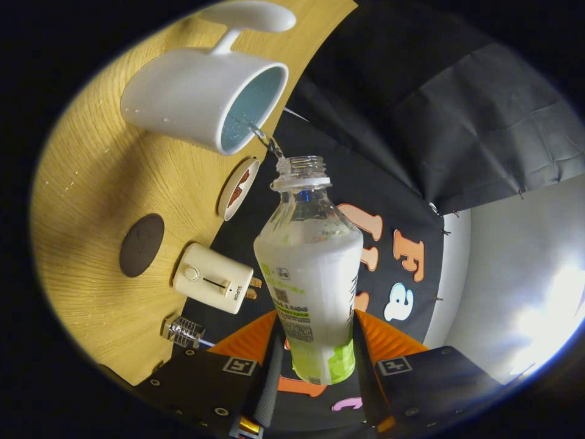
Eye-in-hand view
Please compare the white ceramic mug seen at (206, 97) and the cream box-shaped appliance seen at (214, 279) and say which is nearer to the camera. white ceramic mug
I need to know: is the surface at (387, 271) over 40cm from the camera? (Y/N) Y
The surface at (321, 262) or the surface at (370, 244): which one is nearer the camera? surface at (321, 262)
What's the depth to the surface at (310, 116)? (in centimetres) No need to be exact. 91
Could you work out the distance between the surface at (370, 244) and the cream box-shaped appliance seen at (214, 279)? (in centimetres) No need to be exact. 74
Along the viewing direction, how far away is the surface at (221, 308)? (in centimetres) No need to be exact. 34
